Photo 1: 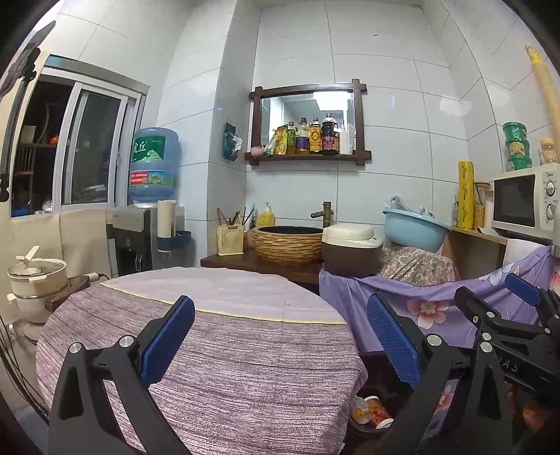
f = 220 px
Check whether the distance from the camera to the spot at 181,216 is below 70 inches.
Yes.
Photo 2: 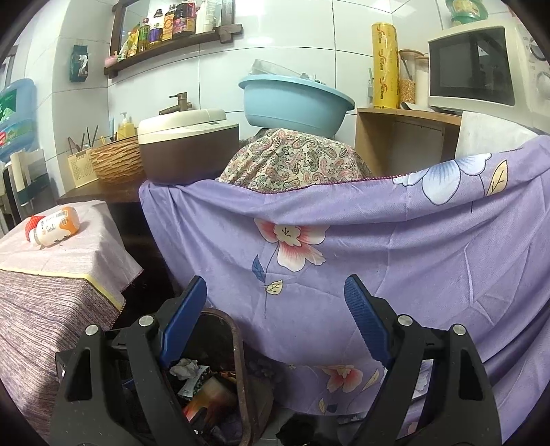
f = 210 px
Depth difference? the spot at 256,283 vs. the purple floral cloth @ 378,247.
7.2 inches.
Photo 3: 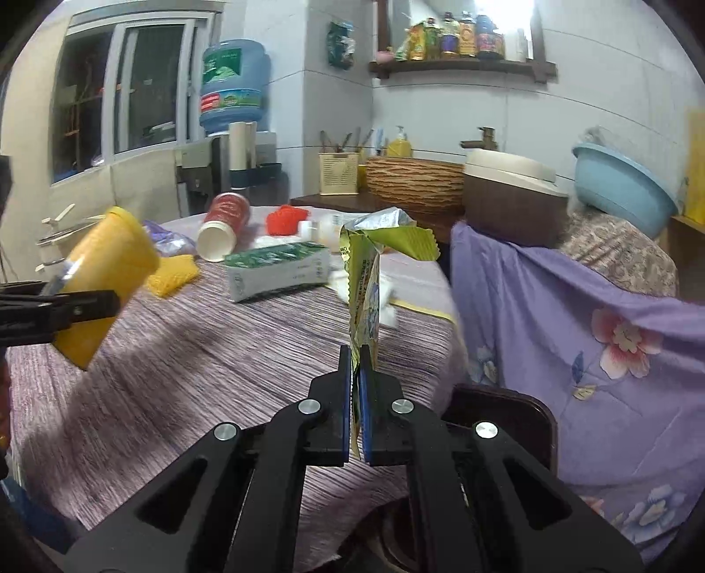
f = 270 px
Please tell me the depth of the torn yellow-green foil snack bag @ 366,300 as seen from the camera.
4.7 inches.
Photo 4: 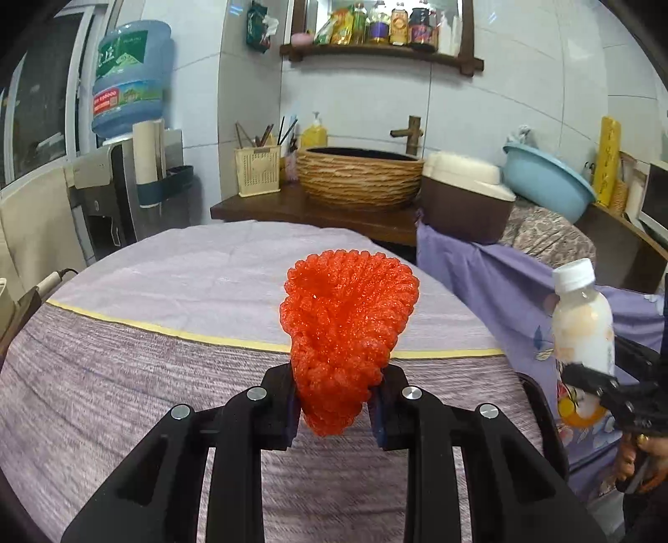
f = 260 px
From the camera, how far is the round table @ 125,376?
7.6 inches.
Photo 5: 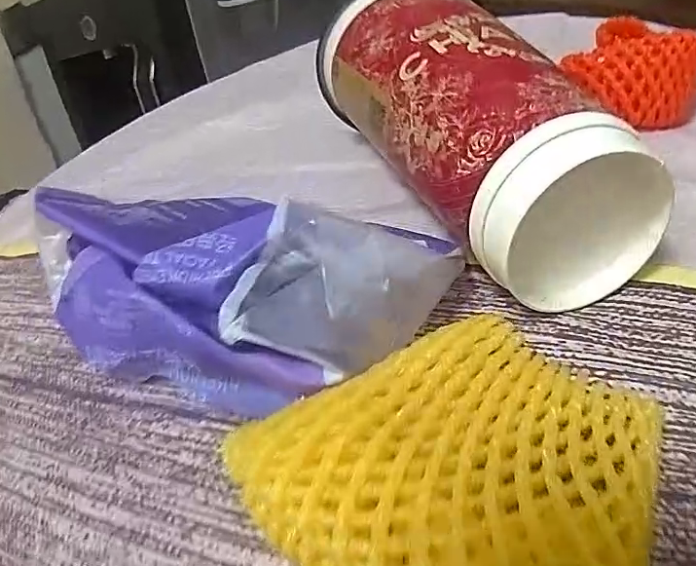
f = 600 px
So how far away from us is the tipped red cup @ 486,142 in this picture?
6.7 inches.
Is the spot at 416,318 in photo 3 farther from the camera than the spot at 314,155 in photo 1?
No.
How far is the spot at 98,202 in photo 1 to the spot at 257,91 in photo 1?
48.5 inches.
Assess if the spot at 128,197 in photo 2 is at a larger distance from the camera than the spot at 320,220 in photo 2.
Yes.
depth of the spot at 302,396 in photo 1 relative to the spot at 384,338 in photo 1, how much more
6.4 inches.
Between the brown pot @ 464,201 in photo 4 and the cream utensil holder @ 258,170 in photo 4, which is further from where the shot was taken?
The cream utensil holder.
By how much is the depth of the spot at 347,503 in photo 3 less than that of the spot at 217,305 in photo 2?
13.7 inches.
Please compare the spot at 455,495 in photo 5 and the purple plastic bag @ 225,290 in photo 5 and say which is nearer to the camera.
The spot at 455,495 in photo 5.
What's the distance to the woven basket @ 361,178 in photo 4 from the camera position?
22.1 inches.
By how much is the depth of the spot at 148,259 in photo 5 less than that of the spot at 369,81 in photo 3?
30.5 inches.
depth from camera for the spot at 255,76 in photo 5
18.1 inches.
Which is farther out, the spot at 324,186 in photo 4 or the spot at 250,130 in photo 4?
The spot at 250,130 in photo 4.
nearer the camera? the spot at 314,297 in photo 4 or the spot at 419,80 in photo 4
The spot at 314,297 in photo 4.
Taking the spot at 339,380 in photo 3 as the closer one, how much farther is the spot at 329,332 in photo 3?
6.2 inches.
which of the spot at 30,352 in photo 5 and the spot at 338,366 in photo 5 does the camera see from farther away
The spot at 30,352 in photo 5.
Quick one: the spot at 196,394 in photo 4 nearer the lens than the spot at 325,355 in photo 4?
No.
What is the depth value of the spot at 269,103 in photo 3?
34.3 inches.
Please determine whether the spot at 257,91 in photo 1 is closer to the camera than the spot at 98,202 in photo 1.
No.
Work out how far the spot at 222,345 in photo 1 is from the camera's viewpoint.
14.4 inches.
